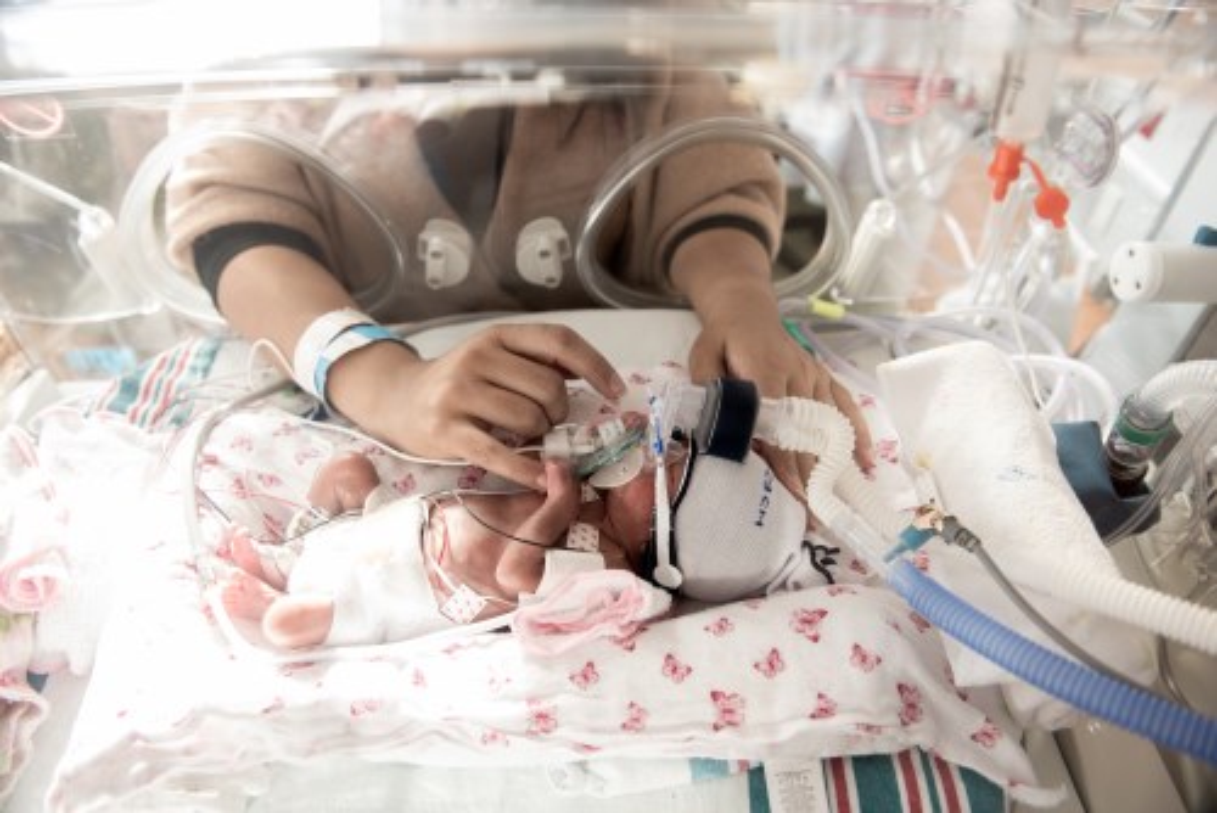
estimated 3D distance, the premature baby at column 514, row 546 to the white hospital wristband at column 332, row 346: 144 millimeters
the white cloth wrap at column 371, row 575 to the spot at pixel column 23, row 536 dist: 182 millimeters
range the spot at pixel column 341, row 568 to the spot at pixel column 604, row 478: 136 millimeters
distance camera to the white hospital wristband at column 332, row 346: 528 millimeters
